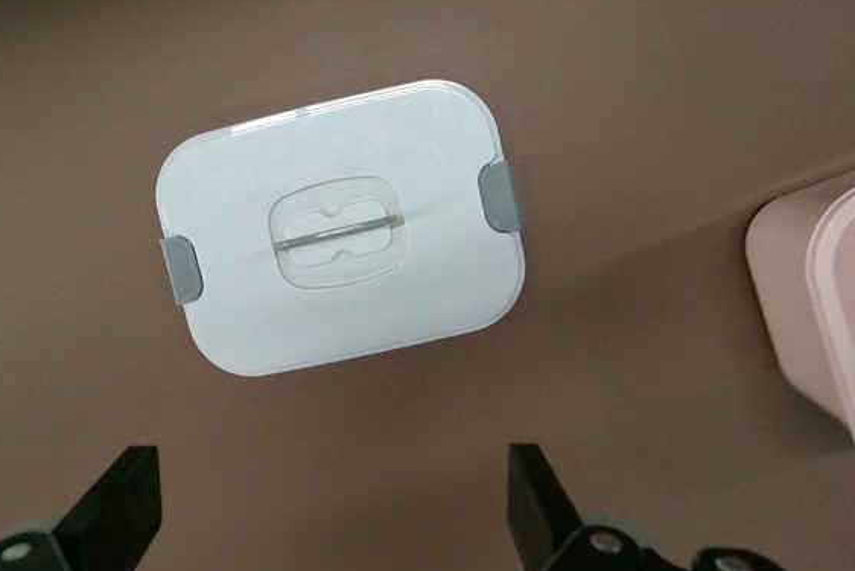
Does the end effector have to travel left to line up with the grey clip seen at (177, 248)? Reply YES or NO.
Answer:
YES
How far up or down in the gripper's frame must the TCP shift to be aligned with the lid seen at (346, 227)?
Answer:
up by 3 cm
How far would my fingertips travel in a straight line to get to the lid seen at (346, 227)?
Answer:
39 cm
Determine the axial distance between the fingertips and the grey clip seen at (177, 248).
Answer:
39 cm
